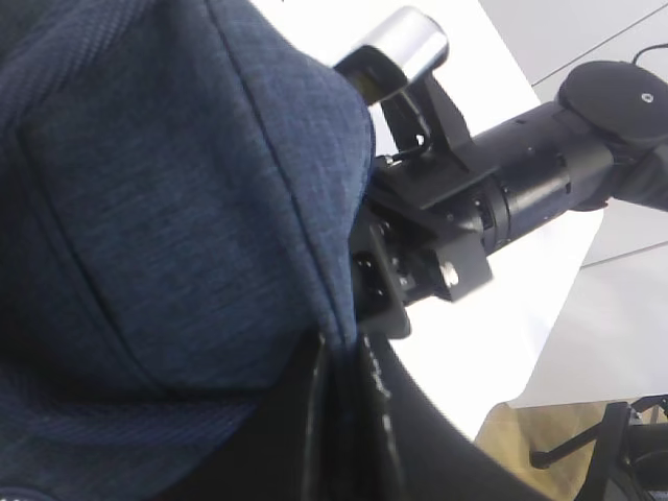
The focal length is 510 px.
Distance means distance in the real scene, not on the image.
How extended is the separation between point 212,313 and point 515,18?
91.6cm

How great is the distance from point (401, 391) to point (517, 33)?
930 mm

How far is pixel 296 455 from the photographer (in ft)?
0.23

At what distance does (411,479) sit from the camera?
6.3 cm

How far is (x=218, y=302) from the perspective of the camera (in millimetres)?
107

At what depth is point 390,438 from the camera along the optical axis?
0.238ft

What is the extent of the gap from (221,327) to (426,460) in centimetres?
5.4

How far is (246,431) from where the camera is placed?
77 millimetres

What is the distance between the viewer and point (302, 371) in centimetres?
9.2

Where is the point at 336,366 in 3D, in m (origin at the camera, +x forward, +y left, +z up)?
(0.097, 0.000, -0.025)

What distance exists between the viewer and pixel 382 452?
0.231ft

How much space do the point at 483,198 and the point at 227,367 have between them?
147 millimetres

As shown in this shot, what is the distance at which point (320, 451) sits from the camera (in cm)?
7.1

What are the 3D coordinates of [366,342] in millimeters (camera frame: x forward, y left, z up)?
(107, -6, -22)

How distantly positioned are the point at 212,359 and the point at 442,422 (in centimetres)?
5.4

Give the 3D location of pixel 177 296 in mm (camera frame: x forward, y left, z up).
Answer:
(108, 34, -13)

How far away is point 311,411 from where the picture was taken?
8.1cm
